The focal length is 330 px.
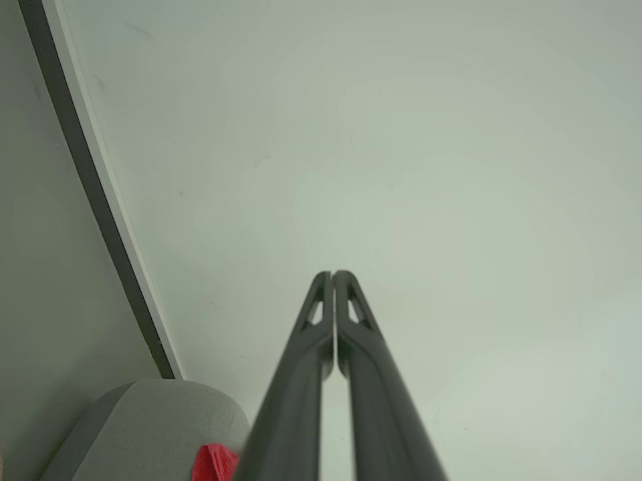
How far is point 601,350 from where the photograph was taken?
0.83m

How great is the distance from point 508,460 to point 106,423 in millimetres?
1318

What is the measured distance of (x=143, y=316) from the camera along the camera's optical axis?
829 mm

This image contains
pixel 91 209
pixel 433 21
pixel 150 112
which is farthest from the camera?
pixel 91 209

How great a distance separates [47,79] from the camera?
558 millimetres

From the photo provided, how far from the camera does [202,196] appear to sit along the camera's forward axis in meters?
0.66

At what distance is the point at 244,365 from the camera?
3.000 ft

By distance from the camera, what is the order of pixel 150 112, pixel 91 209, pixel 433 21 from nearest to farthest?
1. pixel 433 21
2. pixel 150 112
3. pixel 91 209

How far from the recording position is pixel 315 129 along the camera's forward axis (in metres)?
0.59

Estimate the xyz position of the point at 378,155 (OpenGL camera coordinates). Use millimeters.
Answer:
(106, 157, -606)

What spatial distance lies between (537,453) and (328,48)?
144.9 centimetres

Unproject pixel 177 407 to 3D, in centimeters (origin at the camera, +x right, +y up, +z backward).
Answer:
(-27.5, -32.1, -60.5)

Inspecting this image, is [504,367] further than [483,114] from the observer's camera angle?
Yes

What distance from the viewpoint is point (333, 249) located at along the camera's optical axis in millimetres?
711

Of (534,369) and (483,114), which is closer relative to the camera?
(483,114)

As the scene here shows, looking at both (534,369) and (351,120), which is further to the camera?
(534,369)

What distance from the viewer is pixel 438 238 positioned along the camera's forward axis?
26.99 inches

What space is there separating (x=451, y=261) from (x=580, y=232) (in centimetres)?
27.2

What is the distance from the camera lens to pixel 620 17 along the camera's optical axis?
480mm

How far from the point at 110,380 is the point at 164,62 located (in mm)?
689

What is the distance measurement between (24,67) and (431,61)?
66.4 centimetres

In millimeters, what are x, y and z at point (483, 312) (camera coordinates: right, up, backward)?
(399, -179, -782)

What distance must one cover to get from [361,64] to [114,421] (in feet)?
2.52
